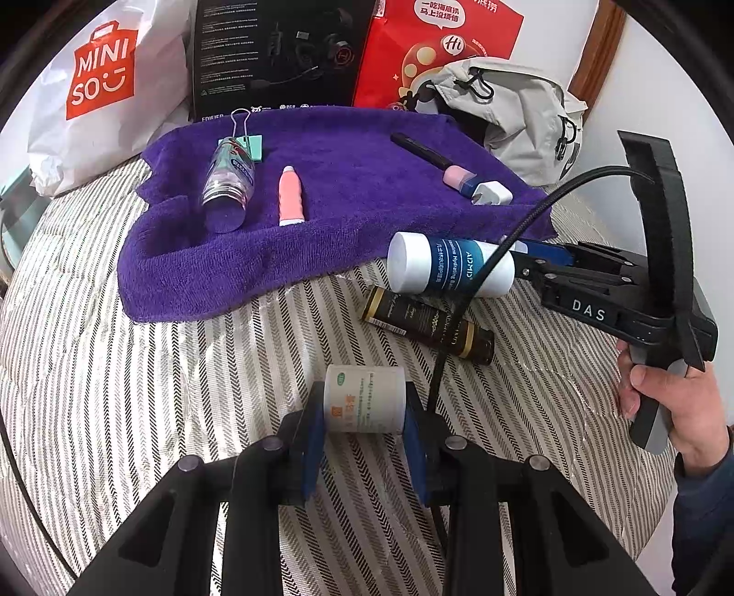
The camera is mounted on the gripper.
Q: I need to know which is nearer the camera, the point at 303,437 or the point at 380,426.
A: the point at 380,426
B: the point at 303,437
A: B
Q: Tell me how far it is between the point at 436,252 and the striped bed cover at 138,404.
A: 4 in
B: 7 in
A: B
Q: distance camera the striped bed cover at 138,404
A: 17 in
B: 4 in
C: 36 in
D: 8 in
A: B
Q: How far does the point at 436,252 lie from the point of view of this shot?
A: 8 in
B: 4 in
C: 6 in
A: C
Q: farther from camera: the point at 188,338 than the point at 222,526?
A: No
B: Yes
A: B
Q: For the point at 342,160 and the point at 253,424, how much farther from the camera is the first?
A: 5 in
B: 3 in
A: A
